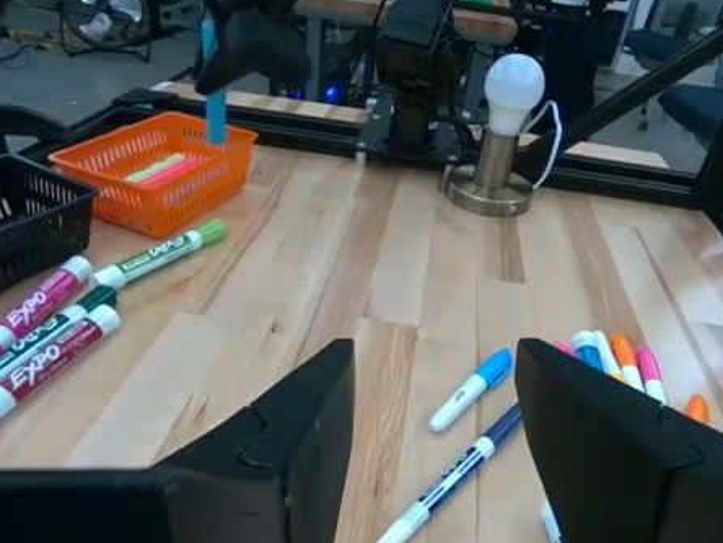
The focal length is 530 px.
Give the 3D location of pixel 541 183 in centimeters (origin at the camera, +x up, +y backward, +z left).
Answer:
(10.6, -62.2, -21.7)

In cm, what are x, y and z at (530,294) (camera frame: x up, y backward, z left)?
(-1.9, -44.0, -14.3)

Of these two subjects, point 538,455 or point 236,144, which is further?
point 236,144

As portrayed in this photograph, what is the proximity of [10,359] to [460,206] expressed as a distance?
414mm

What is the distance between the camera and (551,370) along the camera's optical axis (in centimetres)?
8.8

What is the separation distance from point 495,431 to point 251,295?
0.21 metres

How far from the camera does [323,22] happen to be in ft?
6.07

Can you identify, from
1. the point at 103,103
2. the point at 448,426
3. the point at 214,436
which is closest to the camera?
the point at 214,436

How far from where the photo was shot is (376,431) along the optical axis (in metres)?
0.31

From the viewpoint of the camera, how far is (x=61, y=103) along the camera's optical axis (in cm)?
314.0

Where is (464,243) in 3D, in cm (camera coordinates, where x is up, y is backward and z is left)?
(2.6, -50.0, -9.9)

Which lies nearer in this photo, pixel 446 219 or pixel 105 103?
pixel 446 219

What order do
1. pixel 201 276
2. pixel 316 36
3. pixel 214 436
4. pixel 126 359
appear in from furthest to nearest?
pixel 316 36
pixel 201 276
pixel 126 359
pixel 214 436

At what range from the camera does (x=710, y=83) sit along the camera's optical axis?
2.35 meters

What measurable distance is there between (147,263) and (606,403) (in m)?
0.40

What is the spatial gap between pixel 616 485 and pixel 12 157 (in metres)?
0.52

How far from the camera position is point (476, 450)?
0.29m

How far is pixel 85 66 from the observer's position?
371.3 cm

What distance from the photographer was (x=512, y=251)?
0.49 metres

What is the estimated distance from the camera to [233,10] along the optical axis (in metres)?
0.40

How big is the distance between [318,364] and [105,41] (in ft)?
14.82

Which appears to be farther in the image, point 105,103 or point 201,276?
point 105,103

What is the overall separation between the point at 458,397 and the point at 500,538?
0.09 meters
